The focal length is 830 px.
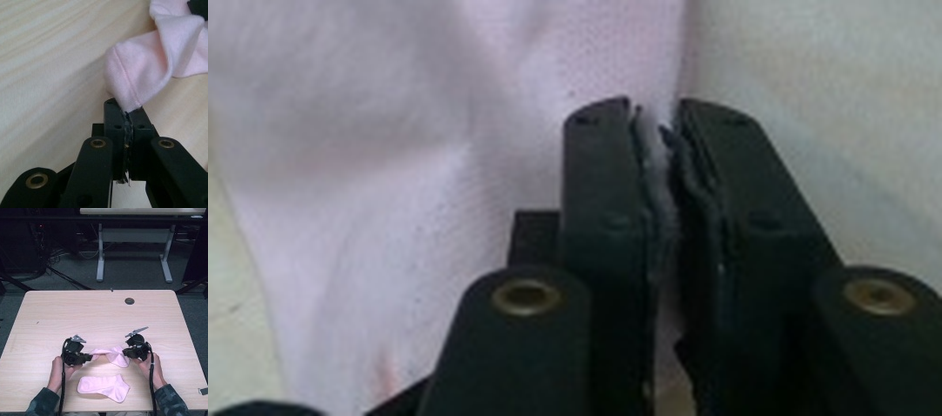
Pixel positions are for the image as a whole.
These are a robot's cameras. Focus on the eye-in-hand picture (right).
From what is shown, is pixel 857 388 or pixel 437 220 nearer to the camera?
pixel 857 388

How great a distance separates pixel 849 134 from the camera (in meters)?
0.12

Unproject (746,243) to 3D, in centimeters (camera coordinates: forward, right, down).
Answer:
(7.3, 1.5, 0.3)

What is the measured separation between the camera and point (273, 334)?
0.11 meters

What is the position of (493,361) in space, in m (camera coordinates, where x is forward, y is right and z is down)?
(0.064, -0.006, 0.011)

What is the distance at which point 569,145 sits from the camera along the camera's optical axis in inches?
3.57

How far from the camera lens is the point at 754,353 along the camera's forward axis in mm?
76

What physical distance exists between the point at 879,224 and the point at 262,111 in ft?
0.28

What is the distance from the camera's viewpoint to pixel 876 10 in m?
0.12

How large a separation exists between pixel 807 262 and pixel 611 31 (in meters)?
0.05

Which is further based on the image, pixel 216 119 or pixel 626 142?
pixel 216 119

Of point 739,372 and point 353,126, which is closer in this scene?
point 739,372

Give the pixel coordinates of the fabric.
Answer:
[656, 161]

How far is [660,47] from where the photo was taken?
0.349 ft

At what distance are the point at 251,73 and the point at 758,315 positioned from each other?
0.235ft

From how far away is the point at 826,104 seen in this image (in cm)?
12.0

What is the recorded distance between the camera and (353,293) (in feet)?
0.34
